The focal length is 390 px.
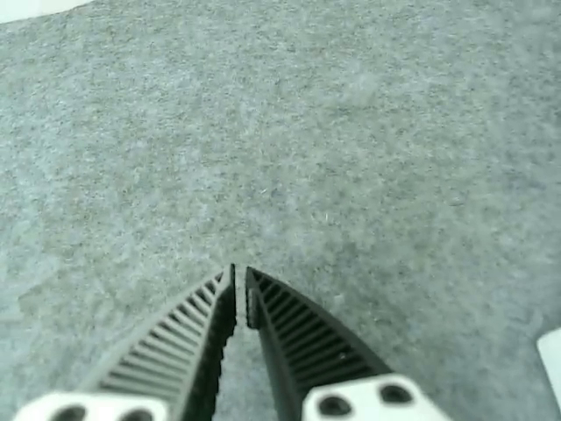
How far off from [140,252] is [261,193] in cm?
6.7

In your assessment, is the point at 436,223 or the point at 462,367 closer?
the point at 462,367

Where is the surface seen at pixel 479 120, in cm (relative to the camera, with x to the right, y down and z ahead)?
(11.1, -4.9, 22.0)

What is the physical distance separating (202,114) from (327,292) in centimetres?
14.0

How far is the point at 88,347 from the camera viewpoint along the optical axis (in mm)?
171

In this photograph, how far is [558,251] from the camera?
172 mm

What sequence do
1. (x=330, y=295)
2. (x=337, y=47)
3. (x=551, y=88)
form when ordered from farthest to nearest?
(x=337, y=47)
(x=551, y=88)
(x=330, y=295)

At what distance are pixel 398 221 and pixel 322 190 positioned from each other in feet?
0.13

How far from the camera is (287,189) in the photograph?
20.7 cm

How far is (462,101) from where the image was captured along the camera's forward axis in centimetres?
23.0

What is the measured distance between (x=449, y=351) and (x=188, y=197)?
0.465 ft

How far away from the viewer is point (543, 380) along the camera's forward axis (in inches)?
5.71

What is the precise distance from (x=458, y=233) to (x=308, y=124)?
0.336 feet

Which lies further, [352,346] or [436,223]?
[436,223]

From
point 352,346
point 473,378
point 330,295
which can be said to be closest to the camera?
point 352,346

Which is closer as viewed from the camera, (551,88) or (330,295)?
(330,295)

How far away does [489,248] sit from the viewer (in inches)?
6.95

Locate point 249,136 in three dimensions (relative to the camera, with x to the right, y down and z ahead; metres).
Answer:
(-0.017, -0.043, 0.233)

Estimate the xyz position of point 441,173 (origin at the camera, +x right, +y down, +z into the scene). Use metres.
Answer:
(0.083, -0.019, 0.203)

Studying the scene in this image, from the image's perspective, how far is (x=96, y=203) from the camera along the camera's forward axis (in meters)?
0.22

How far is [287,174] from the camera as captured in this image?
0.21 m

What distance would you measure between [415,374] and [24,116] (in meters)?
0.28

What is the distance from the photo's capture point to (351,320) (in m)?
0.17
